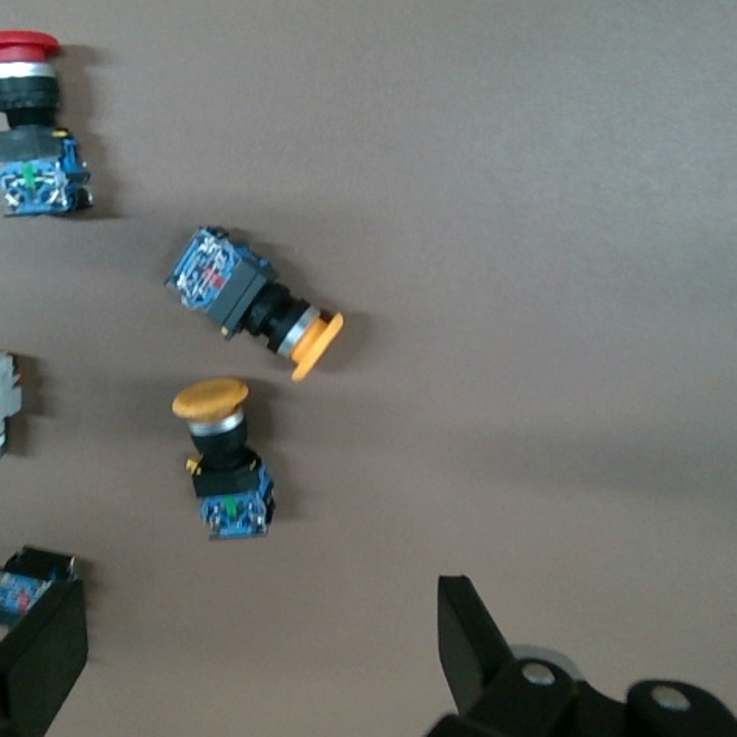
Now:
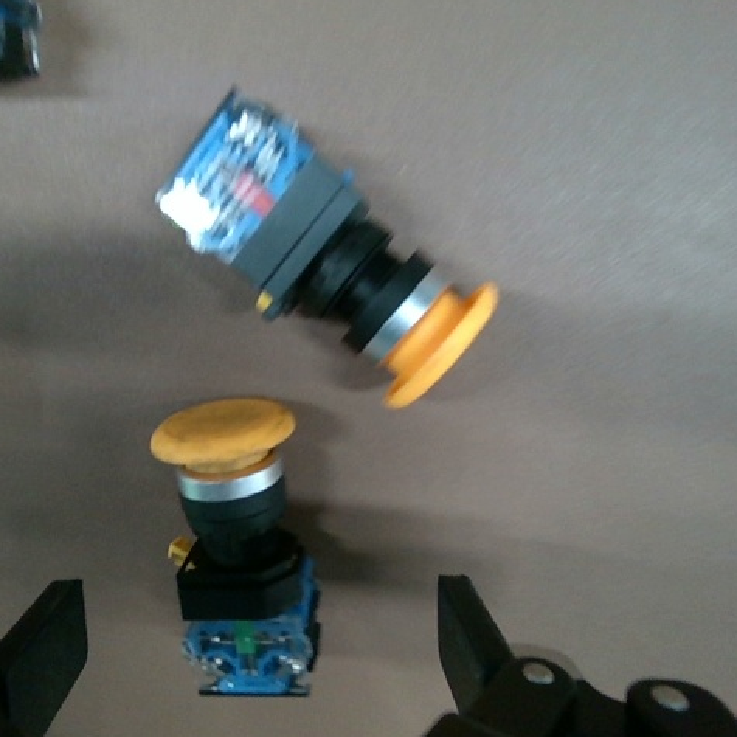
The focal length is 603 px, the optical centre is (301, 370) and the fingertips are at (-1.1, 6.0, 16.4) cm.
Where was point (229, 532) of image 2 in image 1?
[217, 450]
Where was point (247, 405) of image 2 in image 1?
[222, 382]
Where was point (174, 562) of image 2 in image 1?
[190, 470]
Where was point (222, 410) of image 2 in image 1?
[209, 386]
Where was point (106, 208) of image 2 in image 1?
[135, 279]
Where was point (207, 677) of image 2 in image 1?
[212, 530]
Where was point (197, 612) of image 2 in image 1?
[204, 492]
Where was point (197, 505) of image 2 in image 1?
[199, 437]
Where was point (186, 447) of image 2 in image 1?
[191, 407]
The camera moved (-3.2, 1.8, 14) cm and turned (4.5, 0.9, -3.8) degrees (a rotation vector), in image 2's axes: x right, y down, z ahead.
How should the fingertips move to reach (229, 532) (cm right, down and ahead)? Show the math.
Same point in image 1: (217, 450)
Lens distortion: small
With the camera's turn undone = (217, 450) rotated by (-4.5, -0.9, 3.8) degrees = (199, 493)
Shift in y = 493 - 532 = -39 px
Pixels from centre = 493 - 370 = 123 px
Depth = (focal length * move down - pixels from centre * move ahead) / shift = (603 * 1.8 - 123 * 14) / (-39) = (1085.4 - 1722) / (-39) = -636.6 / (-39) = 16.3 cm
Right of the camera = (x - centre x) * depth / focal length = (229 - 301) * 16.3 / 603 = -1.9 cm
Down from the camera = (y - centre y) * depth / focal length = (532 - 370) * 16.3 / 603 = 4.4 cm
Offset = (right, down, depth) - fingertips = (-1.9, 4.4, 16.3) - (-1.1, 6.0, 16.4) = (-0.8, -1.6, -0.1) cm
Would the fingertips close on that exact spot? maybe
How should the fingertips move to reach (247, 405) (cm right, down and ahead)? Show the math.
Same point in image 1: (222, 382)
Lens distortion: small
With the camera's turn undone = (222, 382) rotated by (-4.5, -0.9, 3.8) degrees = (210, 424)
Shift in x = 210 - 247 = -37 px
Pixels from centre = 210 - 301 = -91 px
Depth = (focal length * move right - pixels from centre * move ahead) / shift = (603 * (-3.2) - (-91) * 14) / (-37) = (-1929.6 - (-1274)) / (-37) = -655.6 / (-37) = 17.7 cm
Right of the camera = (x - centre x) * depth / focal length = (247 - 301) * 17.7 / 603 = -1.6 cm
Down from the camera = (y - centre y) * depth / focal length = (405 - 370) * 17.7 / 603 = 1.0 cm
Offset = (right, down, depth) - fingertips = (-1.6, 1.0, 17.7) - (-1.1, 6.0, 16.4) = (-0.5, -5.0, 1.3) cm
Would the fingertips close on that exact spot? no
